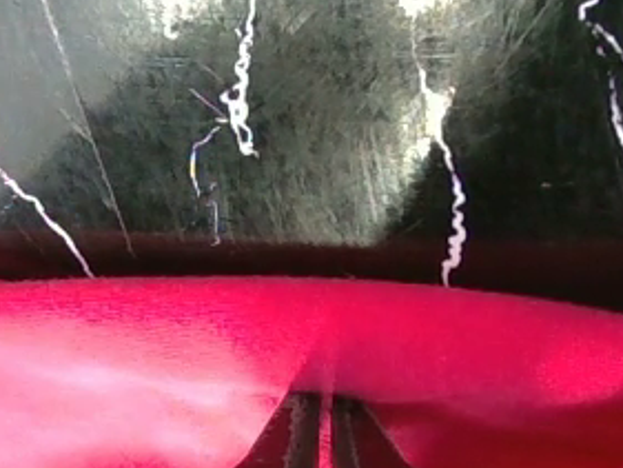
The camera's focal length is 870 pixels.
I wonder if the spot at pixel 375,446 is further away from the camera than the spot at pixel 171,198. No
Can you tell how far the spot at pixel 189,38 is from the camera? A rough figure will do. 119 mm
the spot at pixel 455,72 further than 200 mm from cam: No
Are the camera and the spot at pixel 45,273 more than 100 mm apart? Yes
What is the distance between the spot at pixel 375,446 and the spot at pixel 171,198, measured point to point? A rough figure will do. 52 mm
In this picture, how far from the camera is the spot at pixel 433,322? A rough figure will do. 122 mm
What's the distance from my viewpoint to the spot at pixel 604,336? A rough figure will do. 112 mm
